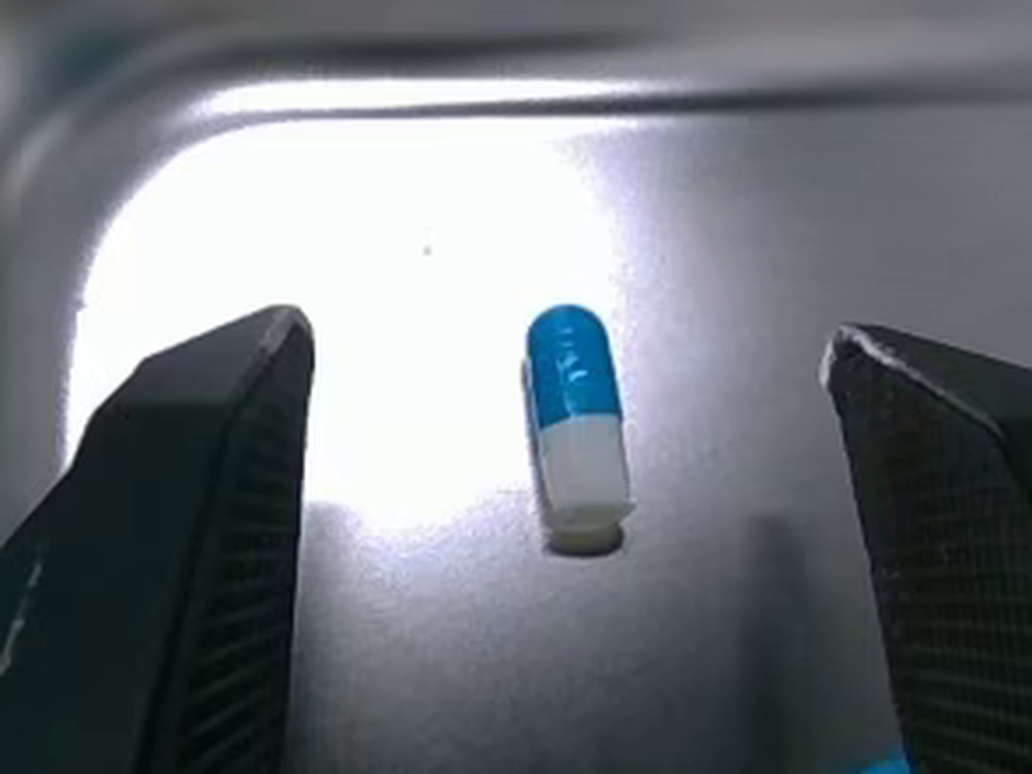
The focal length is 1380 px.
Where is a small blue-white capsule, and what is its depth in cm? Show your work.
Location: (564, 351)
Edge pixels: (561, 305), (592, 535)
Apparent span = √((592 - 561)² + (535 - 305)²) = 232 px
Actual span ≈ 2.1 cm
Depth = focal length · actual span / apparent span = 1380 · 2.1 / 232 = 12.5 cm
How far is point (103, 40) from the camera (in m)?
0.130
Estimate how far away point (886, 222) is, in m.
0.138
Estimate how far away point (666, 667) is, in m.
0.117
